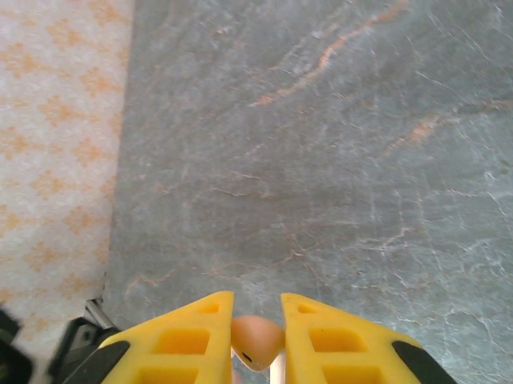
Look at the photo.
Prompt: how much do i slide the jaws over and up or down so they're lined up on the salmon-pink earbud at (x=256, y=340)
(Unit: m)
Response: left: 0.001; down: 0.002

Prompt: How much distance separates the camera from the salmon-pink earbud at (x=256, y=340)? (Unit: m)
Response: 0.085

